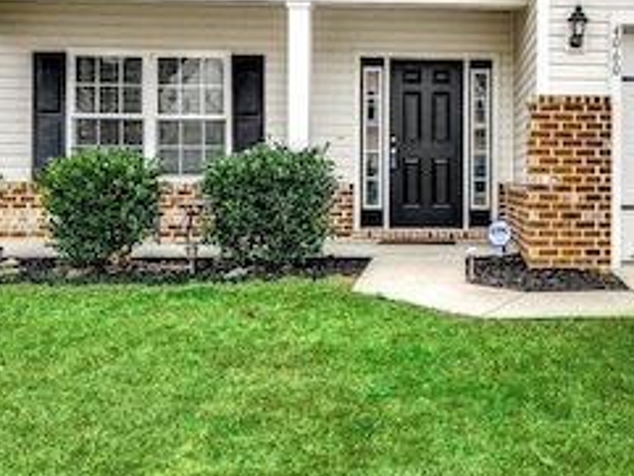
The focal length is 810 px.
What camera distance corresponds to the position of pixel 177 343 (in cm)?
527

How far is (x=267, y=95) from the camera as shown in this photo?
1033cm

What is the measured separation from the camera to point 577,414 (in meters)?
3.52

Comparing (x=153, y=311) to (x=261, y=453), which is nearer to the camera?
(x=261, y=453)

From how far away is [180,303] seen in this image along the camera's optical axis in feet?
21.1

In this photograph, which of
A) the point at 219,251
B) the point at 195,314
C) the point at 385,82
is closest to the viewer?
the point at 195,314

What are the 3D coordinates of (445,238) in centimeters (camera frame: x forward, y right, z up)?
(995, 159, 0)

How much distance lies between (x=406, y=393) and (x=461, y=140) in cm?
635

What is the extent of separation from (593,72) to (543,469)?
4.88m

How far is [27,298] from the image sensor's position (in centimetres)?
691

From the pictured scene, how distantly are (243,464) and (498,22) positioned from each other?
24.9 feet

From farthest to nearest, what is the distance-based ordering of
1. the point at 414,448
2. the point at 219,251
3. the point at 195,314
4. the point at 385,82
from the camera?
1. the point at 385,82
2. the point at 219,251
3. the point at 195,314
4. the point at 414,448

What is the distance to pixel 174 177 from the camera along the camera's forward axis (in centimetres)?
1060

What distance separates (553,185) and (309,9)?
332 cm

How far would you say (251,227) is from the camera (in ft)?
25.8

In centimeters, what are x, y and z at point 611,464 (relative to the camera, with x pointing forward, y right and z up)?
(297, 109, -84)

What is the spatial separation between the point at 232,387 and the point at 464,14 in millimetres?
6705

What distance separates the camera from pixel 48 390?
177 inches

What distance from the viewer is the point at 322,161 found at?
796 cm

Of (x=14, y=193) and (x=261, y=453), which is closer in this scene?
(x=261, y=453)

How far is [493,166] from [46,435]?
7.00m

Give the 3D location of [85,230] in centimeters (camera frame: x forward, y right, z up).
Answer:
(808, -198, 13)

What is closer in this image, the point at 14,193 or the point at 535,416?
the point at 535,416
